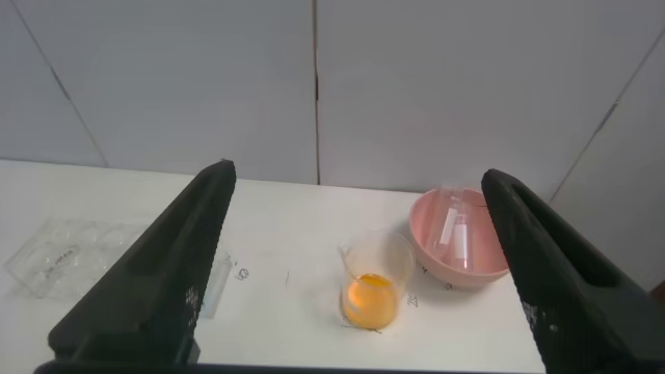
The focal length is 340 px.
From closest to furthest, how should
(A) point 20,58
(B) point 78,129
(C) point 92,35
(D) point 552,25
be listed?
(D) point 552,25, (C) point 92,35, (A) point 20,58, (B) point 78,129

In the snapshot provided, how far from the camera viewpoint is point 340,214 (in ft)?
1.796

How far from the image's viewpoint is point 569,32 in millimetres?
390

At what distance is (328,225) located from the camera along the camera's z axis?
529 millimetres

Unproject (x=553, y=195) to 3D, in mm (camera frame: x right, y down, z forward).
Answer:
(379, 9, 568)

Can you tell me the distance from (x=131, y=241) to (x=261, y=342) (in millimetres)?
254

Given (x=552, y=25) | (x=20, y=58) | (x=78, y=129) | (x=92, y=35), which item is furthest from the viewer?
(x=78, y=129)

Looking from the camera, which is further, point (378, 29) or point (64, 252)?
point (64, 252)

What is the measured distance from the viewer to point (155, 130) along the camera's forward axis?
550 mm

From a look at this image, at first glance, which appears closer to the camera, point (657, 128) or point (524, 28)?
point (524, 28)

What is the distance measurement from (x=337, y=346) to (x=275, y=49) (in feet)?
1.237

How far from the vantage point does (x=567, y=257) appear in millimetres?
85

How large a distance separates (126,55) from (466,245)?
53.8 cm

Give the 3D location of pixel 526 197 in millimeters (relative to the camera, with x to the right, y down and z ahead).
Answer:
(60, 2, 102)

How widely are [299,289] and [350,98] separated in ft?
0.890

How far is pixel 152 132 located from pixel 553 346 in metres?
0.602

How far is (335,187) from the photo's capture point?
59.1 cm

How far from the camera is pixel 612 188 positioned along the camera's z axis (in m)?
0.550

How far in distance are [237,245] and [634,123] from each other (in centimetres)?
58.7

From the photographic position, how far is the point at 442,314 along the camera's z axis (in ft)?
1.402

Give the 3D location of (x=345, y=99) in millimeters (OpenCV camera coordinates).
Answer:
(22, -128, 475)

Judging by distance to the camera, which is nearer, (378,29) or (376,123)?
(378,29)

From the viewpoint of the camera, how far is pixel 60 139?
58.8cm
